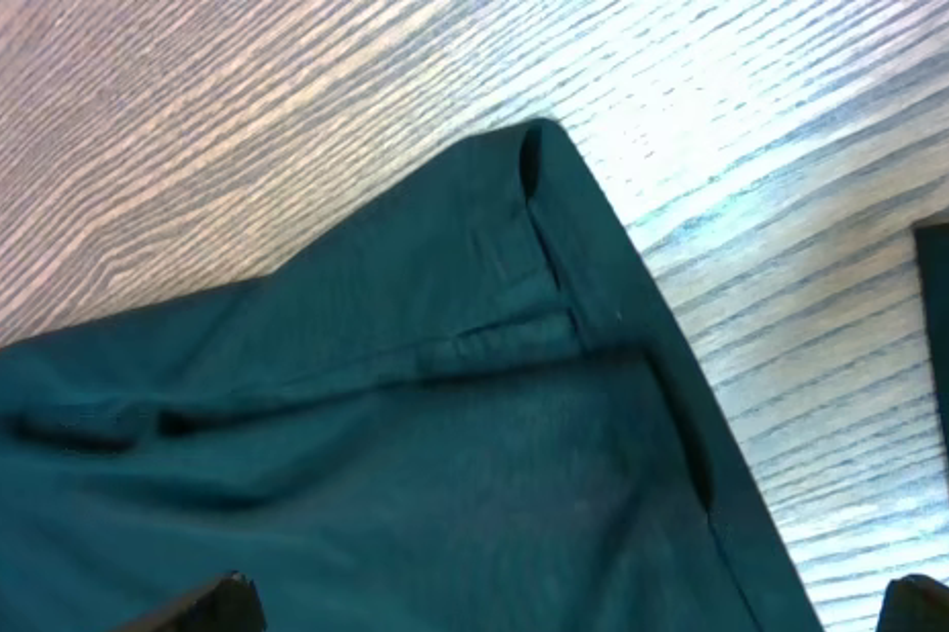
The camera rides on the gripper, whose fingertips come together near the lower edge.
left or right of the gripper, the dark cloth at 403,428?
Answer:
My answer: left.
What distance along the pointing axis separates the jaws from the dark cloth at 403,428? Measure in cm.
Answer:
15.5 cm from the fingertips.
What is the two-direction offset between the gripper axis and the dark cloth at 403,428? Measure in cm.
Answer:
Move 6.6 cm to the left and 5.9 cm down.
